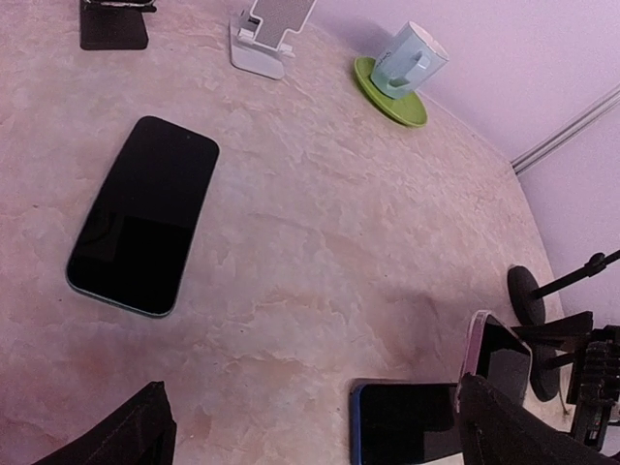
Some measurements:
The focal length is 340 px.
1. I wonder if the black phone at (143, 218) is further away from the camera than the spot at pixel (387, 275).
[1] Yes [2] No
[2]
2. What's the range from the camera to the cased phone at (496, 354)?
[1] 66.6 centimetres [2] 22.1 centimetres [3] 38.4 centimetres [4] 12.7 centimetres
[2]
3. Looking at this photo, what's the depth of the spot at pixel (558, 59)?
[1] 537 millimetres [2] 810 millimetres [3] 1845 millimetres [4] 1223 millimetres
[1]
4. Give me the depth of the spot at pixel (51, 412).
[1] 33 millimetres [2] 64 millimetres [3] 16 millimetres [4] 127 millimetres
[4]
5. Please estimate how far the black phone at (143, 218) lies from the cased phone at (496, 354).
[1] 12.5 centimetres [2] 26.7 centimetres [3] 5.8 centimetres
[2]
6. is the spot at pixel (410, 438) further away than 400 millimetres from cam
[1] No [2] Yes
[1]
